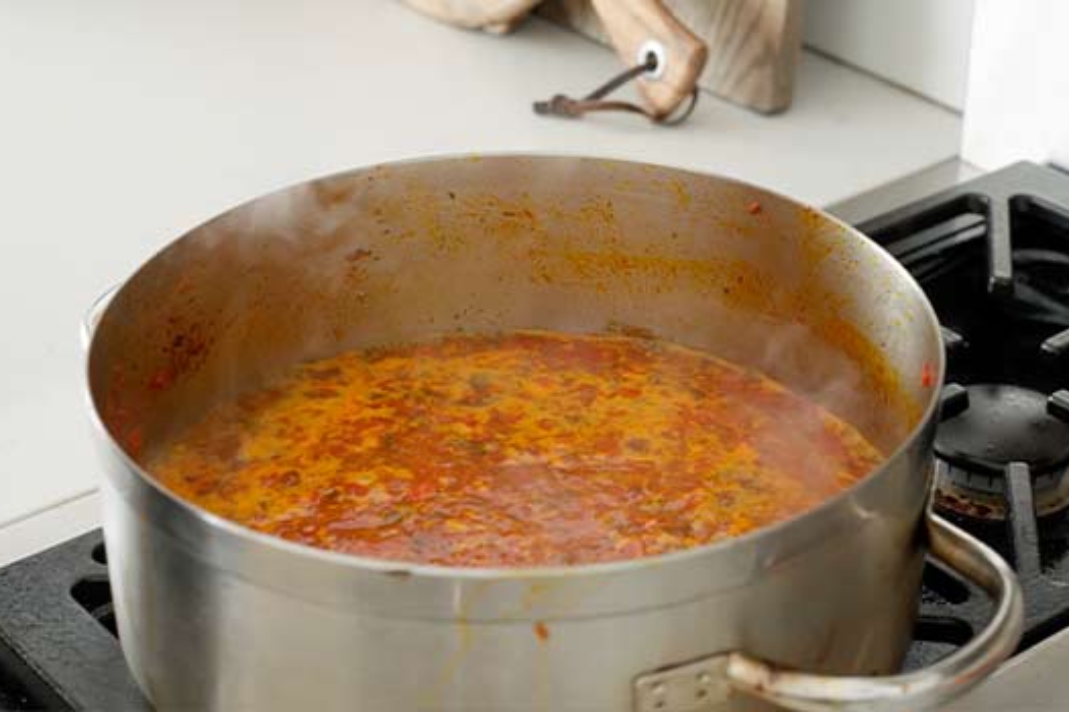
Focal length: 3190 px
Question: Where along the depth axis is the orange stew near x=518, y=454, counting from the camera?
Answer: 1.36 metres

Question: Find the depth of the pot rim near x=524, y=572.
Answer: 1.10 metres

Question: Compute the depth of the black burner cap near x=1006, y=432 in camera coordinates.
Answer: 1.44 metres

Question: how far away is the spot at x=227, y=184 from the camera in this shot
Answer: 1.74 metres

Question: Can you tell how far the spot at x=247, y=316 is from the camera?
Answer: 1.40 metres

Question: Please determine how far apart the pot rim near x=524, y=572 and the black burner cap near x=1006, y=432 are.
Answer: 0.40 metres

